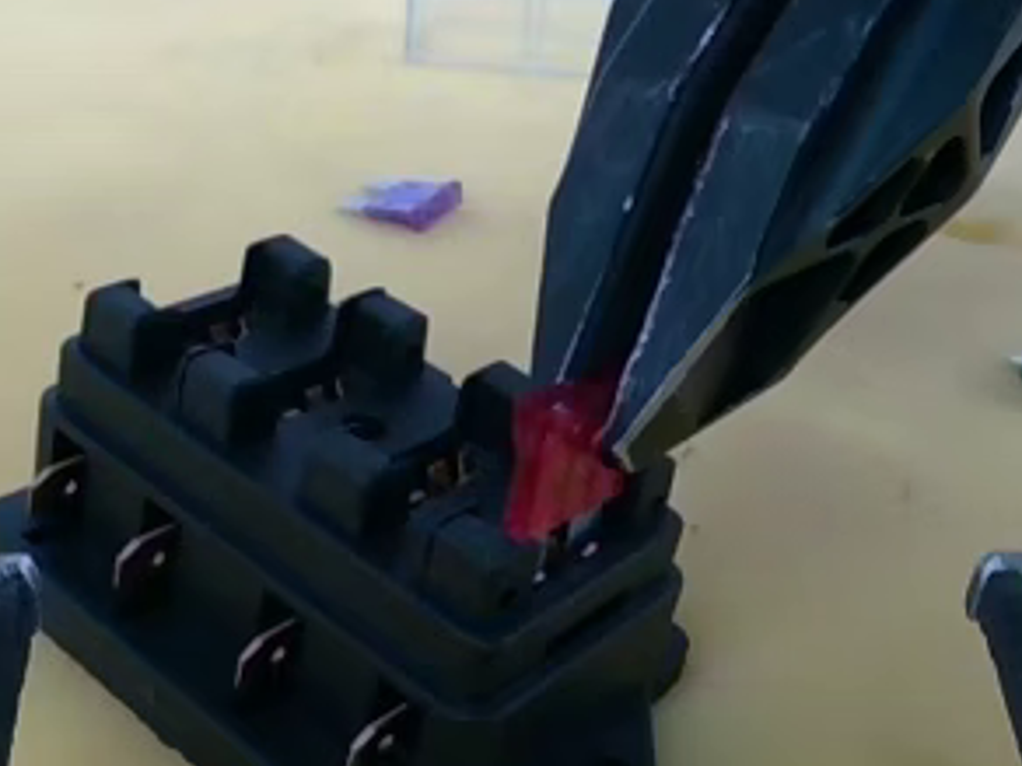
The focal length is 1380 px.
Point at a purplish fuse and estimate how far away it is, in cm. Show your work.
Position in the image: (404, 204)
Endpoints: (348, 206), (460, 206)
Size in the image = 460 - 348 = 112 px
True size ~ 2.2 cm
Depth = focal length * true size / size in the image = 1380 * 2.2 / 112 = 27.1 cm
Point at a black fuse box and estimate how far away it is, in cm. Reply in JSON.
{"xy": [309, 673], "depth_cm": 13.9}
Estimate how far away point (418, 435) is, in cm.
13.7
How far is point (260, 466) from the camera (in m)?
0.140
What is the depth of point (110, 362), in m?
0.155
